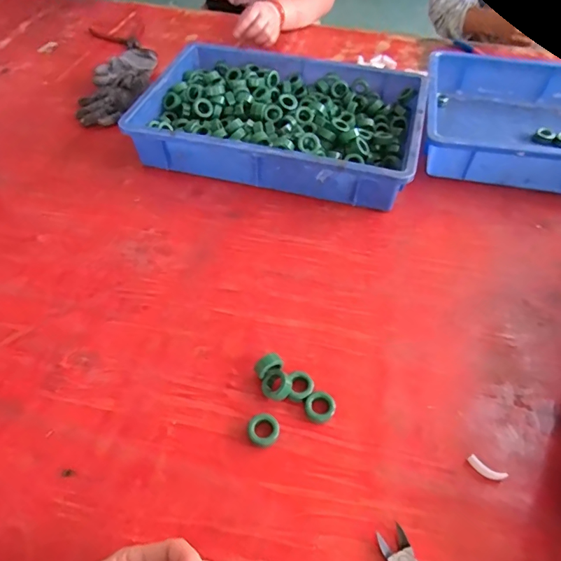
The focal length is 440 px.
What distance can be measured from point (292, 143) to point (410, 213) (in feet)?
0.657

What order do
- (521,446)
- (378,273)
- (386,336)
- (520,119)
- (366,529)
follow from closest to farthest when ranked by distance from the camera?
(366,529)
(521,446)
(386,336)
(378,273)
(520,119)

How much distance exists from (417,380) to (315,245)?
225 millimetres

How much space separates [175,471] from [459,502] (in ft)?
0.874

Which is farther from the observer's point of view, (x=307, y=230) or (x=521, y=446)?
(x=307, y=230)

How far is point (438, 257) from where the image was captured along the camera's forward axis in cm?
59.6

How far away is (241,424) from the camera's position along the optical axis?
0.448 m

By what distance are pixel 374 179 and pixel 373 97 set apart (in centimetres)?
25.1

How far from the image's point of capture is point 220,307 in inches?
20.97

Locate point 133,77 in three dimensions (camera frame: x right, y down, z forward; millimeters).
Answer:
(-282, -388, 841)

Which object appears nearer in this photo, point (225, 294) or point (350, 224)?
point (225, 294)

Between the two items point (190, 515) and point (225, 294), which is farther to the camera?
point (225, 294)

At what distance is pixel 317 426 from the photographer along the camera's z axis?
447 millimetres

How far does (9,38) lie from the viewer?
3.245 feet

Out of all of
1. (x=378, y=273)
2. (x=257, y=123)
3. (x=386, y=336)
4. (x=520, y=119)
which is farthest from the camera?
(x=520, y=119)

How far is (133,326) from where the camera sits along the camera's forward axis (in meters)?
0.519

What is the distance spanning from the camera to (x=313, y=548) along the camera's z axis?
1.252ft

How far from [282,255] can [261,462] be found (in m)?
0.266

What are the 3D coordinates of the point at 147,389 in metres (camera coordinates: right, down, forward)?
(-0.141, 0.116, 0.469)

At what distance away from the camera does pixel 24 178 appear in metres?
0.693

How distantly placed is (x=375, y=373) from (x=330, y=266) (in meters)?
0.160

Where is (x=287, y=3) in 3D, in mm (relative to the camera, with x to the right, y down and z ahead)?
(15, -635, 1006)

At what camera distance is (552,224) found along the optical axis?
0.635m
